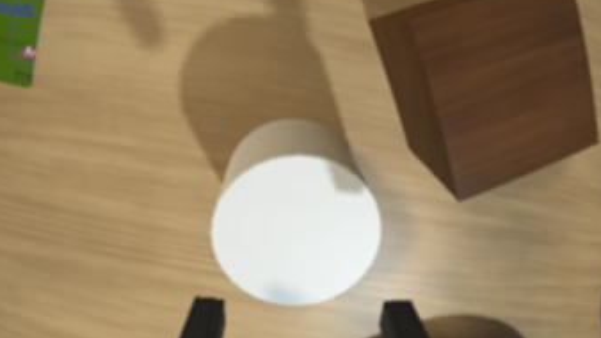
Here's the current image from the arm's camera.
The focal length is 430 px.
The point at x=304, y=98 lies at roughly 7.4 in from the camera.
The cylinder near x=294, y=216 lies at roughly 5.8 in from the camera.
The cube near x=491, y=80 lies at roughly 4.9 in from the camera.
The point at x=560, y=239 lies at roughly 8.7 in from the camera.
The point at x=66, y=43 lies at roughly 6.8 in from the camera.
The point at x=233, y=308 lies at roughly 8.8 in from the camera.
